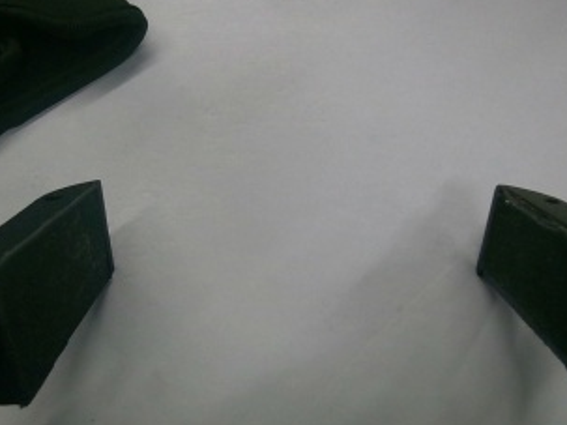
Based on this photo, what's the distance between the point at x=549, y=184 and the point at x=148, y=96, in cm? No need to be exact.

Roughly 12 cm

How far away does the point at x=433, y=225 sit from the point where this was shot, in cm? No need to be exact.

Roughly 11 cm

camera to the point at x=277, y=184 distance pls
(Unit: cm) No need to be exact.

Roughly 11 cm

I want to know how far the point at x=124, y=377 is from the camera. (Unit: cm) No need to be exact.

Roughly 9 cm

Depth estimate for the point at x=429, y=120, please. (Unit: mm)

Roughly 123 mm

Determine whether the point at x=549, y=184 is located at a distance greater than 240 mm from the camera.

No

